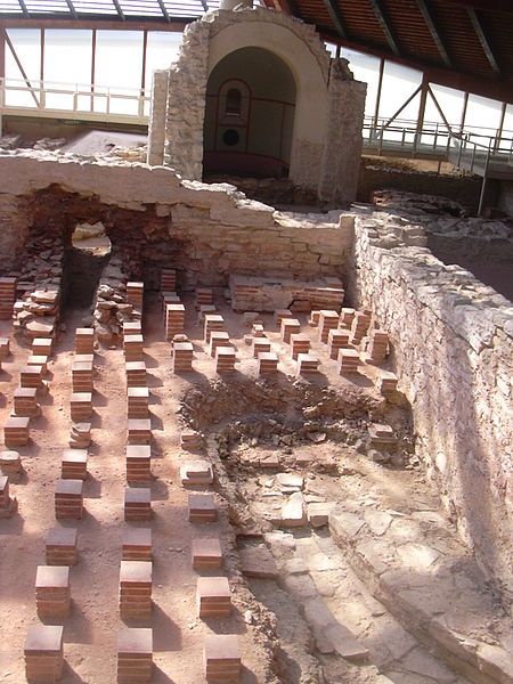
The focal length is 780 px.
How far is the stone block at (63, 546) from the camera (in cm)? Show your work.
Opposite edges: (61, 527), (61, 565)
Actual size ≈ 24.3 cm
Size in pixels = 565 - 527 = 38 px
Depth = focal length · actual size / size in pixels = 780 · 24.3 / 38 = 498.8 cm
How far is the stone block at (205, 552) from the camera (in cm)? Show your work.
Opposite edges: (206, 538), (206, 570)
Actual size ≈ 20.8 cm
Size in pixels = 570 - 538 = 32 px
Depth = focal length · actual size / size in pixels = 780 · 20.8 / 32 = 507.0 cm
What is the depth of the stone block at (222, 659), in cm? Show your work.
Opposite edges: (222, 634), (222, 683)
Actual size ≈ 26.5 cm
Size in pixels = 683 - 634 = 49 px
Depth = focal length · actual size / size in pixels = 780 · 26.5 / 49 = 421.8 cm
